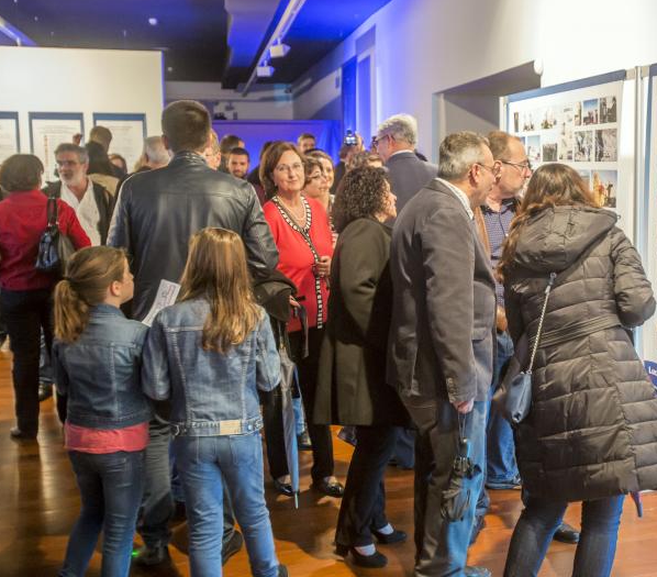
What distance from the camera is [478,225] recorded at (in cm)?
314

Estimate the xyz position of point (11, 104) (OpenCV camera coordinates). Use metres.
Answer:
(-3.29, -1.90, 8.23)

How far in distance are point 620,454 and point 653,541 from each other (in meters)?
1.06

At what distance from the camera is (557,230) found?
2379mm

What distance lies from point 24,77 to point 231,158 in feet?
12.7

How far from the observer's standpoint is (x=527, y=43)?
206 inches

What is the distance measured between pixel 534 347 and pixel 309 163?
2085 mm

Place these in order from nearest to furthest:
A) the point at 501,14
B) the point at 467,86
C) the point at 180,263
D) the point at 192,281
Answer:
the point at 192,281, the point at 180,263, the point at 501,14, the point at 467,86

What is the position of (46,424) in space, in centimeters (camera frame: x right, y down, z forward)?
(-171, 82, 480)

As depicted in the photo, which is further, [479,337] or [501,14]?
[501,14]

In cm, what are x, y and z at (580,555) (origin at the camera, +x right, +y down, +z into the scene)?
(75, 79, 236)

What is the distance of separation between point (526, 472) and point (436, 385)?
1.26 feet

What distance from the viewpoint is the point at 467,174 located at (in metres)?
2.46

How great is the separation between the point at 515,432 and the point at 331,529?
1.08 meters

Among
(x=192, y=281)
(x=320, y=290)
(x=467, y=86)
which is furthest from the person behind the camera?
(x=467, y=86)

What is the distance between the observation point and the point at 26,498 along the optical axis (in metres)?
3.65

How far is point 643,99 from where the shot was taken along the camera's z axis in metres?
3.70

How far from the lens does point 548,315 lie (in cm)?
241

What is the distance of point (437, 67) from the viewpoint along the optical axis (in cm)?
710

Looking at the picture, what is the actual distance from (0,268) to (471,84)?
3994mm

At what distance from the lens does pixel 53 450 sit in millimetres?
4331

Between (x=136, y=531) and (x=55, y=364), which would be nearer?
(x=55, y=364)

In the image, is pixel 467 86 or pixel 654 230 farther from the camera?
pixel 467 86
